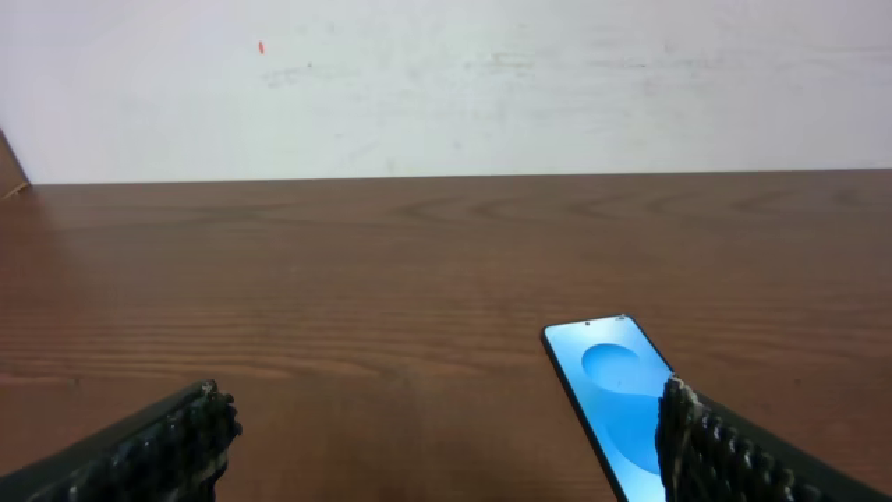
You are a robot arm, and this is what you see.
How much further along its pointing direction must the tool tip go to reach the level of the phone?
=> 17.3 cm.
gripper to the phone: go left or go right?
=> Right.
